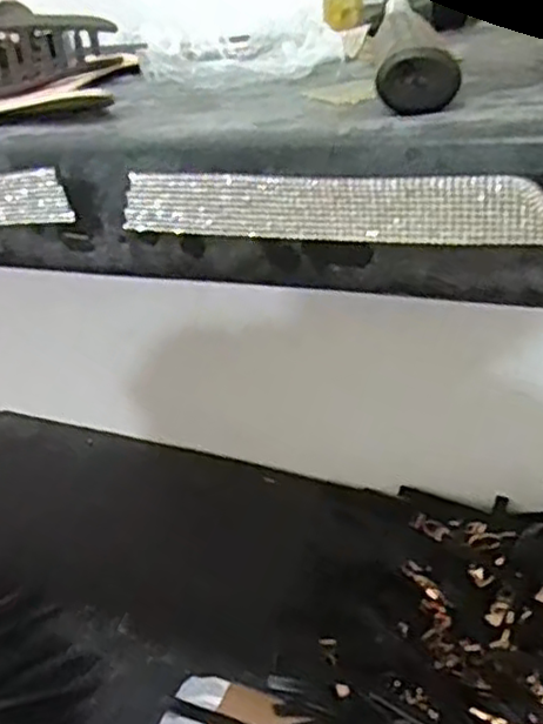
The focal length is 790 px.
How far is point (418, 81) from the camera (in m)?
0.244
